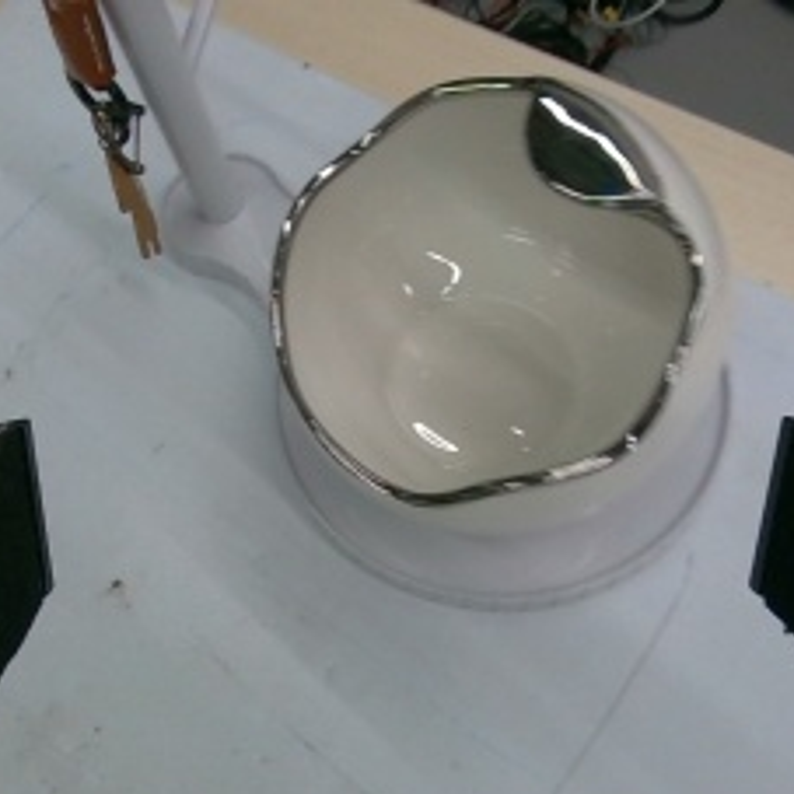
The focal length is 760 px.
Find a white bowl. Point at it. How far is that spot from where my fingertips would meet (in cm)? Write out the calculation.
Where the fingertips would meet: pixel (377, 463), depth: about 11.2 cm
White bowl: pixel (501, 281), depth: about 28.5 cm
Forward = object depth - fingertip depth = 28.5 - 11.2 = 17.3 cm
Right of the fingertips: about 6.0 cm
Down from the fingertips: about -5.8 cm
Straight-line distance = sqrt(forward^2 + right^2 + down^2) = sqrt(17.3^2 + 6.0^2 + (-5.8)^2) = 19.2 cm
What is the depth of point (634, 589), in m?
0.261
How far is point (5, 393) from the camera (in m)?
0.339
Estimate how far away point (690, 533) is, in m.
0.264
